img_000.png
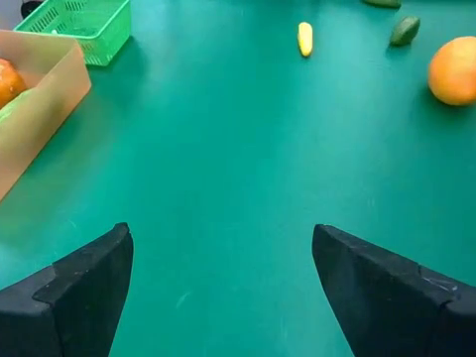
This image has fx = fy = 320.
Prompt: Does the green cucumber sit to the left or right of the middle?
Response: right

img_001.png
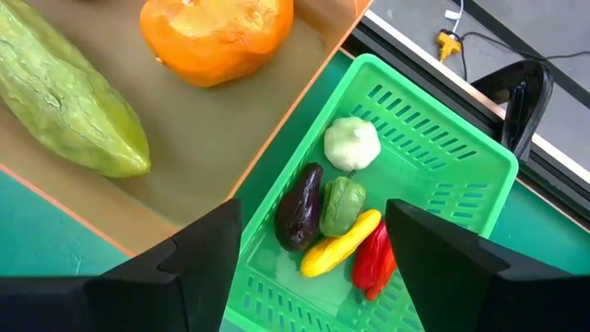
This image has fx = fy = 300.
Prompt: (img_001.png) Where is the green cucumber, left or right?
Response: left

